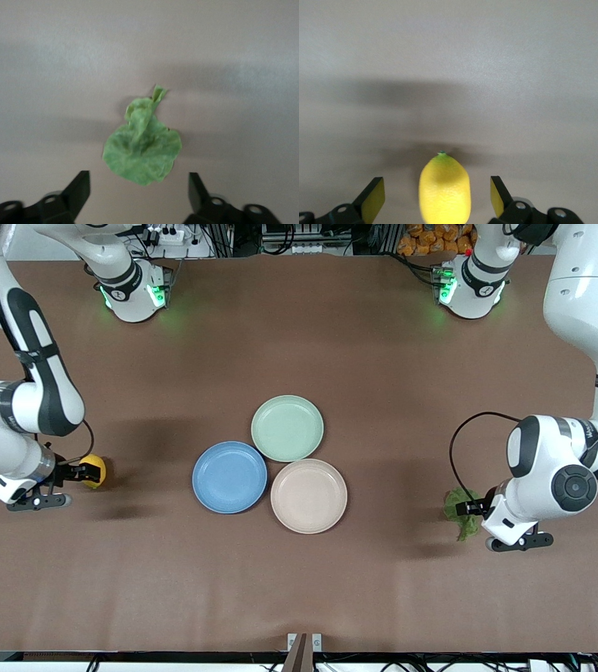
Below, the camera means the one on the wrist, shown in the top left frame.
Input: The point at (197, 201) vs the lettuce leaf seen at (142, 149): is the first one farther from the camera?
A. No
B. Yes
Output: A
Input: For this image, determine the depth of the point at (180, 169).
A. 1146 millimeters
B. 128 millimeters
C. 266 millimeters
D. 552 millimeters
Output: C
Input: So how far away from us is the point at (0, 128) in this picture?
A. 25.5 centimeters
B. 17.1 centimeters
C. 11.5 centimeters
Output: A
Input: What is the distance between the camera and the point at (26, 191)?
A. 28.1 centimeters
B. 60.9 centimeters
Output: A
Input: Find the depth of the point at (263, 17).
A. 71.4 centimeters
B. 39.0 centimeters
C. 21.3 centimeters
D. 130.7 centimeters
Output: C
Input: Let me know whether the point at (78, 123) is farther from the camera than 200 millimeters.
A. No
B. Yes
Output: B
